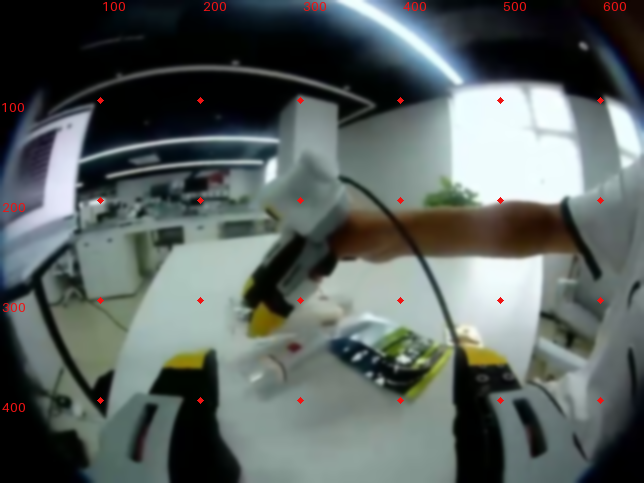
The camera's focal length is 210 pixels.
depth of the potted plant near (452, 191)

99.6cm

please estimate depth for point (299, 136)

266.2cm

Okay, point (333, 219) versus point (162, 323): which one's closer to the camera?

point (333, 219)

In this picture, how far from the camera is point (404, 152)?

275.3cm

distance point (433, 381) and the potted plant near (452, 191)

108.1cm

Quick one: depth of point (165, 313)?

30.2cm

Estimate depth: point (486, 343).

24.7cm

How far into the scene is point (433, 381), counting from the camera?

19.7cm

